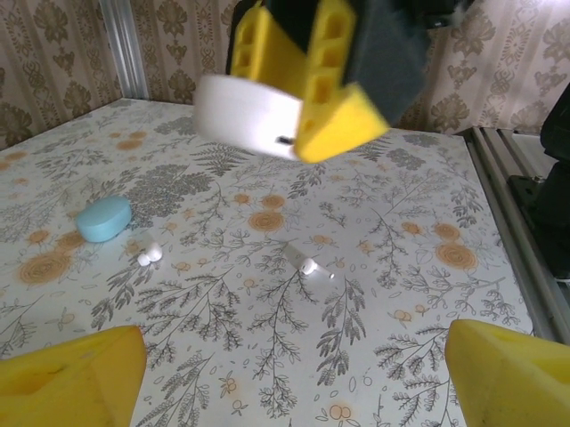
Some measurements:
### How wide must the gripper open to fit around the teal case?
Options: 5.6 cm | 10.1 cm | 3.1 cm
5.6 cm

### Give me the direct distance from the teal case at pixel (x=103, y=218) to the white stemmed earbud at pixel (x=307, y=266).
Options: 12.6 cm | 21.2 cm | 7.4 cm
21.2 cm

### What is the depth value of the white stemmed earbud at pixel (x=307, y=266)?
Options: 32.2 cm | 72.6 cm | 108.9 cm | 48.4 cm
32.2 cm

